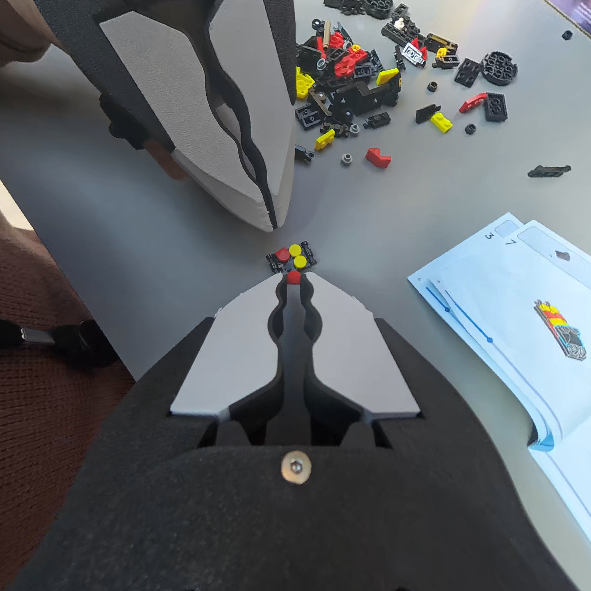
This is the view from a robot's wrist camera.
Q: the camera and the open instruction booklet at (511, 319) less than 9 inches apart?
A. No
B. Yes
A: B
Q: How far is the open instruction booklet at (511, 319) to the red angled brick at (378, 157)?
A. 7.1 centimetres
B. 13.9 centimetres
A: B
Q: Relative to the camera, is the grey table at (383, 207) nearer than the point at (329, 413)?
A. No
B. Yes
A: A
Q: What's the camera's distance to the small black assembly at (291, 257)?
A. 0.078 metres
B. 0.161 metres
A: B
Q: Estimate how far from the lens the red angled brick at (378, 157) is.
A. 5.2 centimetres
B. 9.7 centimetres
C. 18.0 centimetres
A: C
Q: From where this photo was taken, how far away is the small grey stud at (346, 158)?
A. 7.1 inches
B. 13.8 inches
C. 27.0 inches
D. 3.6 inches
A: A
